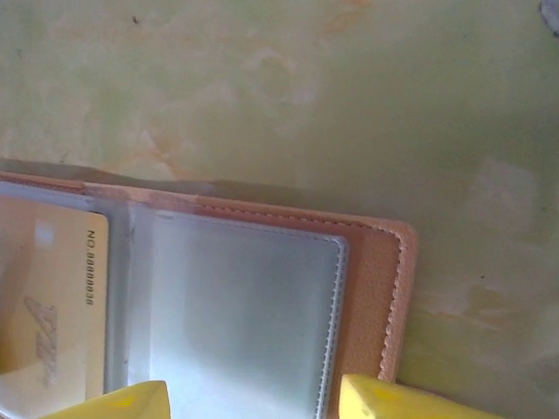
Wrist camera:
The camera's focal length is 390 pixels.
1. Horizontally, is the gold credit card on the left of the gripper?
yes
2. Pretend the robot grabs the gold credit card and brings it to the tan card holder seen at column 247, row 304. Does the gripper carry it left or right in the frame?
right
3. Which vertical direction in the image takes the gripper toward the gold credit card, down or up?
up
